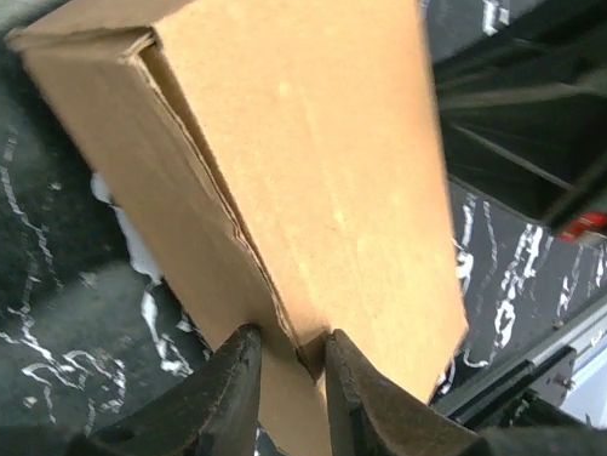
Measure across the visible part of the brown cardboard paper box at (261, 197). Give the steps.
Actual span ≈ 10.3 cm
Opposite edges: (160, 265), (430, 85)
Apparent span = sqrt((430 - 160)^2 + (265 - 85)^2) = 324 px
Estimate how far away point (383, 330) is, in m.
0.18
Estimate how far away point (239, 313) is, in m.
0.15
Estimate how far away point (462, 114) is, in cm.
17.8
